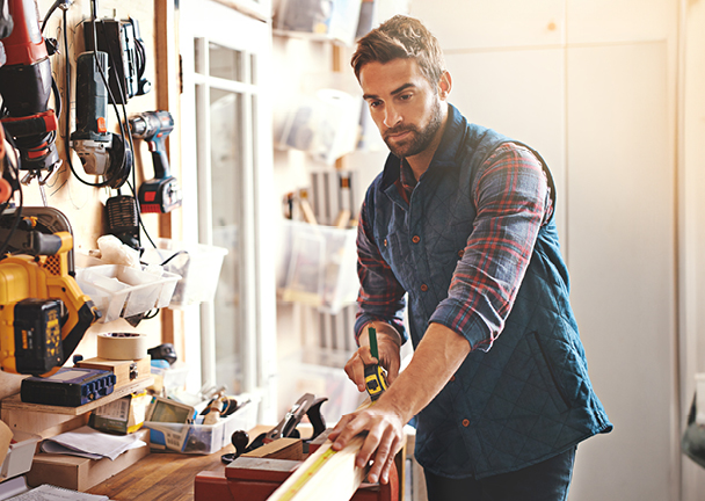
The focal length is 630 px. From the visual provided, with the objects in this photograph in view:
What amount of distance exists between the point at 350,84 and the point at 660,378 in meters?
1.79

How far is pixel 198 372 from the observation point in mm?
2066

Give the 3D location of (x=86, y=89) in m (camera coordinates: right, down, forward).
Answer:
(-0.62, -0.37, 1.46)

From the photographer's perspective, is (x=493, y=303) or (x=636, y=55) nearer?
(x=493, y=303)

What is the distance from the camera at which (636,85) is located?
2365 mm

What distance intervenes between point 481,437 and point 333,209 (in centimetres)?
187

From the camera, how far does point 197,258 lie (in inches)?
65.7

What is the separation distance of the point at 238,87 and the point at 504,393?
5.10 ft

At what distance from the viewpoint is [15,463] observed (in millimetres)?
1280

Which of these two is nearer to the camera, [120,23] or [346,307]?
[120,23]

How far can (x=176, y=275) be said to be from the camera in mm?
1543

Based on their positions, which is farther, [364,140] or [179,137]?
[364,140]

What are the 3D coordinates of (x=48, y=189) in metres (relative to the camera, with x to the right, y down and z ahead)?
(-0.69, -0.14, 1.43)

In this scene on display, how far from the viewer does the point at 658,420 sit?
96.1 inches

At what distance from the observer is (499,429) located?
4.22 feet

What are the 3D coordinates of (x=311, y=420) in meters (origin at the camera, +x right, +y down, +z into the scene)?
(-0.10, 0.41, 1.52)

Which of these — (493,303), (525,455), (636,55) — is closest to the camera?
(493,303)

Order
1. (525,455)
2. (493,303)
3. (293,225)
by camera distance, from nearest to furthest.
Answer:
1. (493,303)
2. (525,455)
3. (293,225)

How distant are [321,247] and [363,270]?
1234 millimetres

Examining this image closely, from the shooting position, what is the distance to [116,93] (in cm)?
158

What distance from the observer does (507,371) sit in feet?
4.22

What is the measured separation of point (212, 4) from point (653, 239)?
1826 millimetres

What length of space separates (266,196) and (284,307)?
76 centimetres
